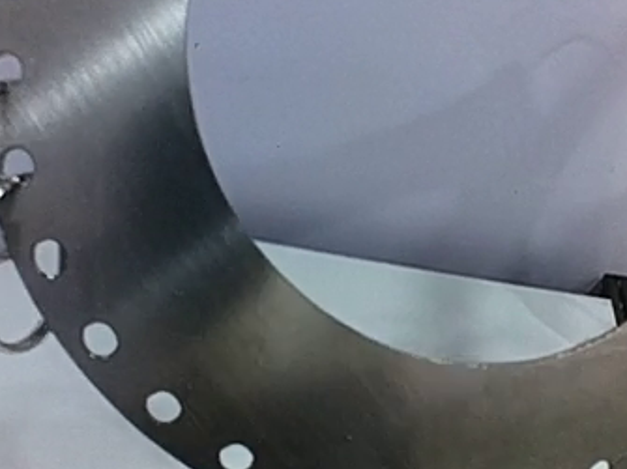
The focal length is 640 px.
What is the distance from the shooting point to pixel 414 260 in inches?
31.94

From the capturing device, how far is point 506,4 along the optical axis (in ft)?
2.163

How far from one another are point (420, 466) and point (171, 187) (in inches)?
2.24

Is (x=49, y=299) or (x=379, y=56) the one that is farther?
(x=379, y=56)

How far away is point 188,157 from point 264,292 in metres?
0.022

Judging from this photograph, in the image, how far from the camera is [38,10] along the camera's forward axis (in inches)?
3.15

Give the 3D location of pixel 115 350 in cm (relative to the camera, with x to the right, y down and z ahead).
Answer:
(-2.9, 1.7, 8.9)

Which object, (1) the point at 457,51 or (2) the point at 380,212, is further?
(2) the point at 380,212

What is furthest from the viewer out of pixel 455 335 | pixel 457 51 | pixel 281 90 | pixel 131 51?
pixel 281 90

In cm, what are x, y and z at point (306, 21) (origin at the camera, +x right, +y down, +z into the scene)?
(-1.1, -25.3, 73.6)

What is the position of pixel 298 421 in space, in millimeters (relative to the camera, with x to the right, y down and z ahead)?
(-2, 28, 93)

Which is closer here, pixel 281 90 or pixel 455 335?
pixel 455 335

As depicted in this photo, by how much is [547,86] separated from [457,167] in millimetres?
144

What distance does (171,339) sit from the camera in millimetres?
90

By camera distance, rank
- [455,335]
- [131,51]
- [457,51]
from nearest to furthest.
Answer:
[131,51] < [455,335] < [457,51]

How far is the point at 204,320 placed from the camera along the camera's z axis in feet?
0.296

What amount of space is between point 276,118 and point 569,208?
0.377 meters

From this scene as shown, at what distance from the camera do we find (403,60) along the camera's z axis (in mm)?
720

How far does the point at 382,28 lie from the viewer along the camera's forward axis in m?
0.712

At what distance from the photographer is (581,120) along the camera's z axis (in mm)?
683

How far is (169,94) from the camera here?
0.279 ft
